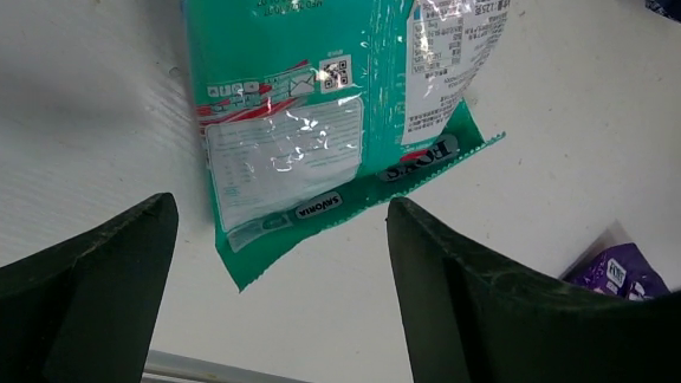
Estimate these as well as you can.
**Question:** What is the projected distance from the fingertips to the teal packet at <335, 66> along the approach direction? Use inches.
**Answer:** 1.7 inches

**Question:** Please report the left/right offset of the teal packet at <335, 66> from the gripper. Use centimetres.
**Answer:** Right: 1.8 centimetres

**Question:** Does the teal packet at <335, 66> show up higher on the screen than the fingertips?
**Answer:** Yes

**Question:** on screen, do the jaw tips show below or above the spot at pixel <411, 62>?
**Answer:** Below

